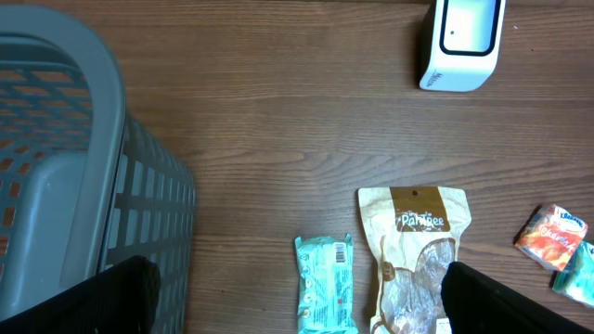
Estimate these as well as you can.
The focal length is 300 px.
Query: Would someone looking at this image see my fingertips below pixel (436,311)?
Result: no
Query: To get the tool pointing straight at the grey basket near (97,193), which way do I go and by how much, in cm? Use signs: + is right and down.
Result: [-8.7, -0.5]
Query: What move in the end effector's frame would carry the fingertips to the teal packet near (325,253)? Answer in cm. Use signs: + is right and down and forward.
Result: [+3.5, +20.2, +23.5]
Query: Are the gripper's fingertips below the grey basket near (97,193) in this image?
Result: yes
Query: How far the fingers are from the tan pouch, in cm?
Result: 33.4
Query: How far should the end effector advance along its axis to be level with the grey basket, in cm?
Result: 4.1
